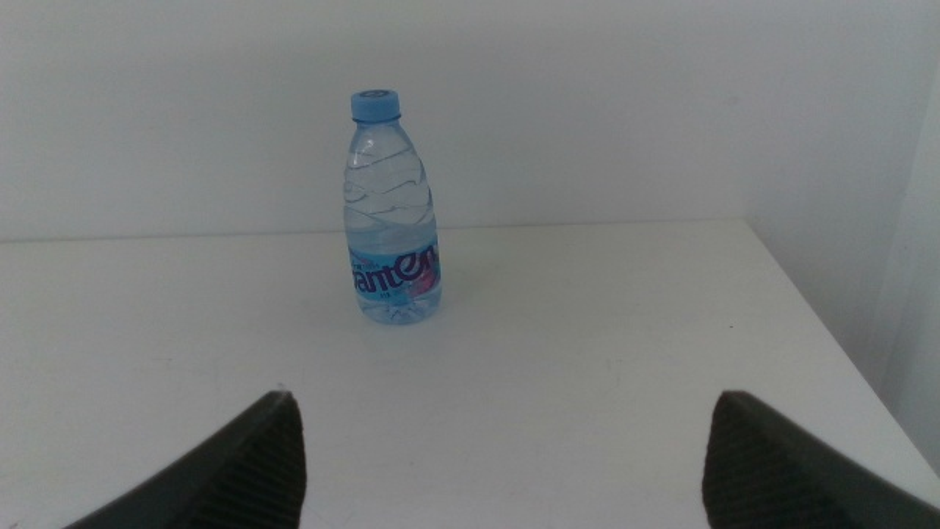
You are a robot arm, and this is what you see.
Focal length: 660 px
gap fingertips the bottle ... 35.2 centimeters
